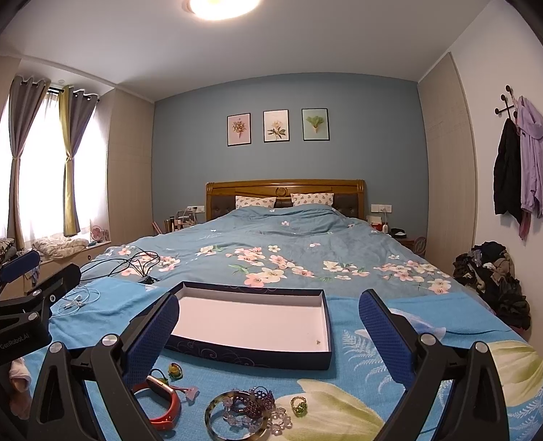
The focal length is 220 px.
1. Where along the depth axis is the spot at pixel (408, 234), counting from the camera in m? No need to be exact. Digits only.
2.3
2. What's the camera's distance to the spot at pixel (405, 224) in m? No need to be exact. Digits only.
2.3
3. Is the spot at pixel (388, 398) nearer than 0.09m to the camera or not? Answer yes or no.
No
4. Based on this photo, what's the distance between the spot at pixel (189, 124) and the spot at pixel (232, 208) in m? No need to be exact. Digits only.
1.3
